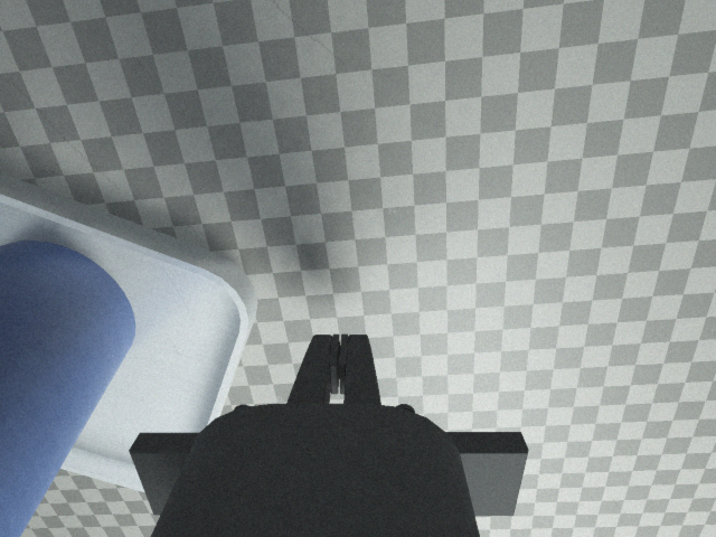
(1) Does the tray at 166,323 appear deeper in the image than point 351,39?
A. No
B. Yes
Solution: B. Yes
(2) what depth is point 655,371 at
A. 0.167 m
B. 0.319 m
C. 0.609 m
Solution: A. 0.167 m
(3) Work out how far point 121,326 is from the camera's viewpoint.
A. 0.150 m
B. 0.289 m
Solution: A. 0.150 m
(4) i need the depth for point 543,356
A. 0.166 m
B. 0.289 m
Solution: A. 0.166 m
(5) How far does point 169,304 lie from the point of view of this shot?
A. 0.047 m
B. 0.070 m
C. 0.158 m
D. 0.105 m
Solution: C. 0.158 m
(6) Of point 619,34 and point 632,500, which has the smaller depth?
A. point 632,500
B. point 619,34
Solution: B. point 619,34
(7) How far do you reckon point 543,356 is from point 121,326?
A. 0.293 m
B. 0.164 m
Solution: B. 0.164 m
